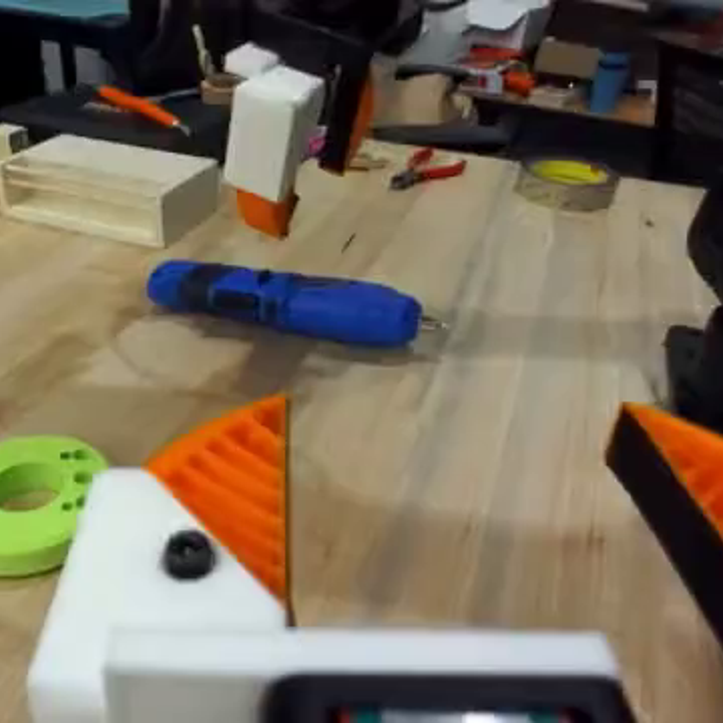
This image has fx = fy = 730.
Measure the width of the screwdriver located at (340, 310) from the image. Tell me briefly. Approximately 4.2 cm.
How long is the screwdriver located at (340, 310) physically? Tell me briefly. Roughly 22.6 cm at its longest.
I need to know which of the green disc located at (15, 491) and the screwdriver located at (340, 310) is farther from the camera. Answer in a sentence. That's the screwdriver.
